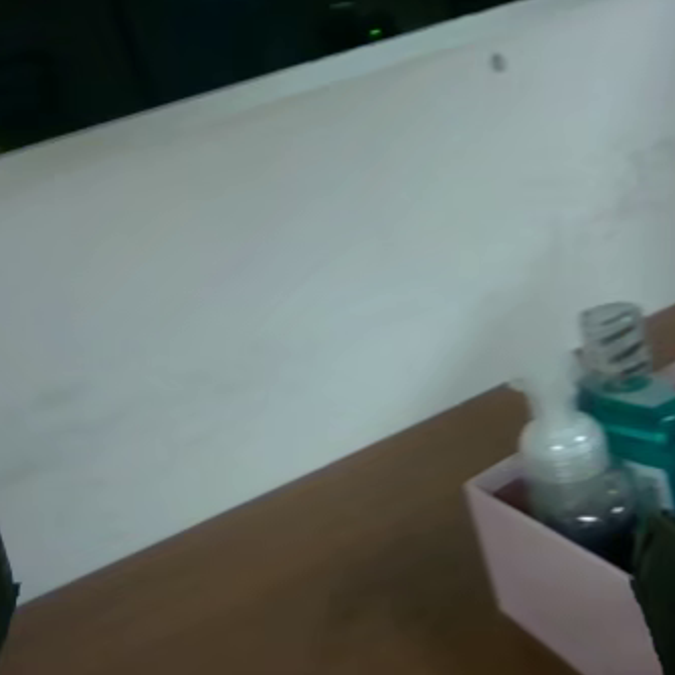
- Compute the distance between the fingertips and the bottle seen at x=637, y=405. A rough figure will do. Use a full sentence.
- The distance separating the bottle seen at x=637, y=405 from the fingertips is 28 cm.
